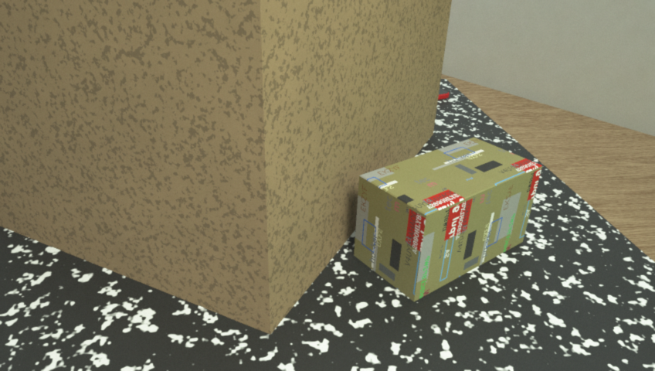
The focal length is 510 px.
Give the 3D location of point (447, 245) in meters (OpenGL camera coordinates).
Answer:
(0.087, -0.044, -0.369)

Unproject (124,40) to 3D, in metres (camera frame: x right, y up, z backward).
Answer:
(-0.115, 0.082, -0.288)

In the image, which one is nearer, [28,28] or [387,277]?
[28,28]

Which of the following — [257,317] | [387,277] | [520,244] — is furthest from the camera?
[520,244]

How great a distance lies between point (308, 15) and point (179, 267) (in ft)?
0.63

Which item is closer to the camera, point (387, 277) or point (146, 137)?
point (146, 137)

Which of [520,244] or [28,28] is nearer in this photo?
[28,28]

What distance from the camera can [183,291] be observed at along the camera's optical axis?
0.36 m

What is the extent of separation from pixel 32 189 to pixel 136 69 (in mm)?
173

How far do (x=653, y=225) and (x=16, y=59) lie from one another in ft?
6.80

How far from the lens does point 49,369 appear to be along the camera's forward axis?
12.21 inches

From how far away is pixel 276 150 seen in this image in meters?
0.29

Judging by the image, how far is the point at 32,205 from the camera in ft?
1.33

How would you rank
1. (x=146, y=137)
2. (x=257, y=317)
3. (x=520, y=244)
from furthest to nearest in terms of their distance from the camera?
(x=520, y=244), (x=257, y=317), (x=146, y=137)

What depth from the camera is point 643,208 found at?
6.425 feet

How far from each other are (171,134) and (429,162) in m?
0.20

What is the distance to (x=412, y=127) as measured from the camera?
55.3 centimetres

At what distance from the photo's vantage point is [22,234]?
0.43m

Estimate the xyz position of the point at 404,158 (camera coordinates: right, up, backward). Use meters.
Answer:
(0.084, 0.029, -0.555)

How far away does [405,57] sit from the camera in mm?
472

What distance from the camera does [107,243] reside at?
1.252 ft

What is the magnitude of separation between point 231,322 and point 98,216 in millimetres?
127

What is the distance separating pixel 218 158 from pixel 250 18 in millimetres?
86
